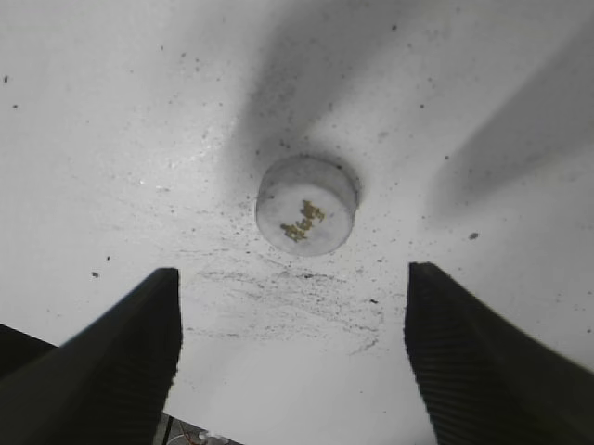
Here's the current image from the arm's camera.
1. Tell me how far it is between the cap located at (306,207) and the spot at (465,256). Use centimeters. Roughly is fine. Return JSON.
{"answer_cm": 5}
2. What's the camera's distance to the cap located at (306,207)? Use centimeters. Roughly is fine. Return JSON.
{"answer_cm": 13}
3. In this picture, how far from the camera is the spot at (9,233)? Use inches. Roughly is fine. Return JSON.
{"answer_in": 7}
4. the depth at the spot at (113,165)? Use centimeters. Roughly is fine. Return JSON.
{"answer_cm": 14}
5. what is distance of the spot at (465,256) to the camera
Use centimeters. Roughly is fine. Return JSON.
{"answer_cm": 14}
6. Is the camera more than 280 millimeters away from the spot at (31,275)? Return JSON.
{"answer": false}
